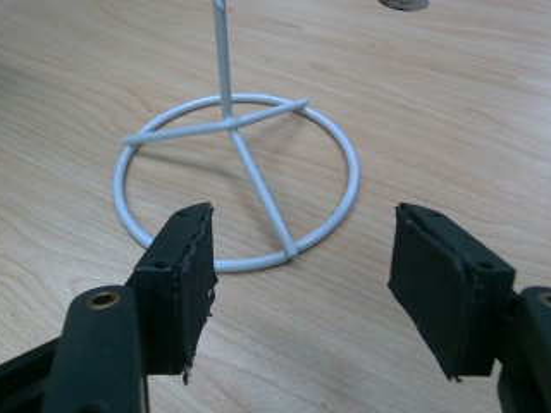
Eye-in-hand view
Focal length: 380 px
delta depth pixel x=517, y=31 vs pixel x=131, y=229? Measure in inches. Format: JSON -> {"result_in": 5.6}
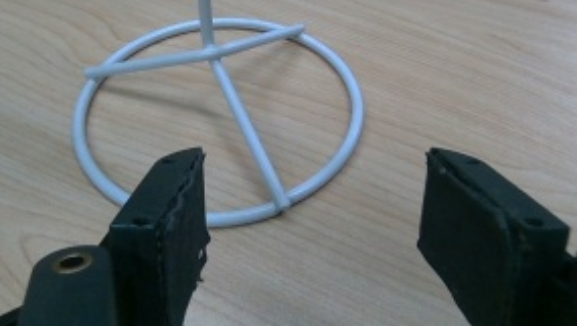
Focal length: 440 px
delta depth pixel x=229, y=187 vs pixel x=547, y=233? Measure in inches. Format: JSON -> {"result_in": 4.5}
